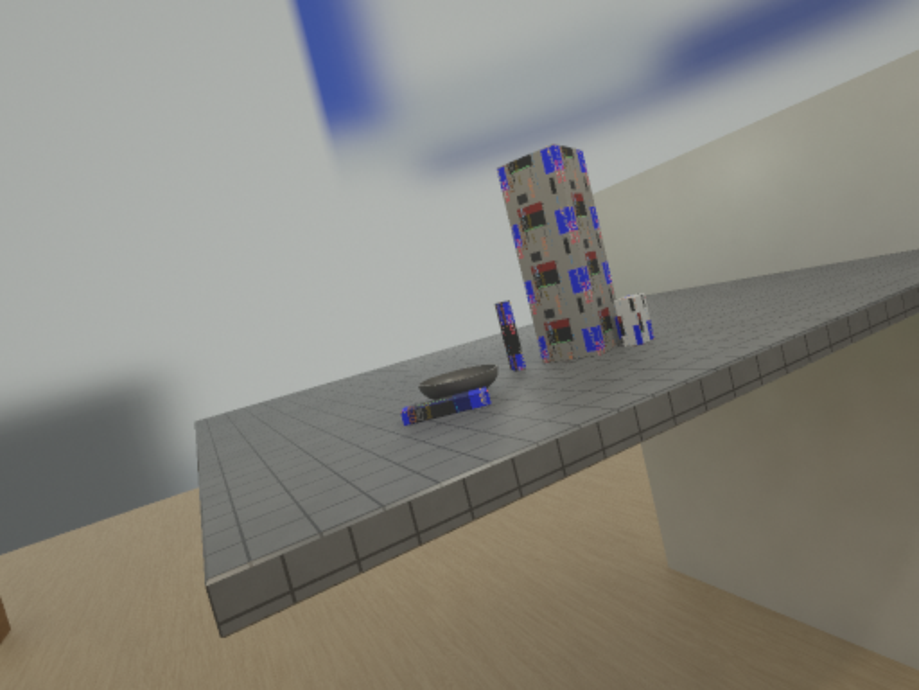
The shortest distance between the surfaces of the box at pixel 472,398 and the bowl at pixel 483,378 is 9 millimeters.
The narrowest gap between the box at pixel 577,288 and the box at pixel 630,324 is 15 millimeters.
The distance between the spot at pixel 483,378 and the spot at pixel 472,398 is 41 millimeters.
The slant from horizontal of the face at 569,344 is 90°.
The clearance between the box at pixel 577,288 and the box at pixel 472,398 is 171 millimeters.
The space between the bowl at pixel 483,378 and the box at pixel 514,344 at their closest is 72 millimeters.
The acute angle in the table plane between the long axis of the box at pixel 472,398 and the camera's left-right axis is 1°.
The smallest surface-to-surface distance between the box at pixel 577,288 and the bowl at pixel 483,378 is 104 millimeters.
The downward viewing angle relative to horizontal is 4°.
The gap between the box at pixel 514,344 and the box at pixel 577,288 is 24 millimeters.
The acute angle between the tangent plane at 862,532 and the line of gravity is 0°.
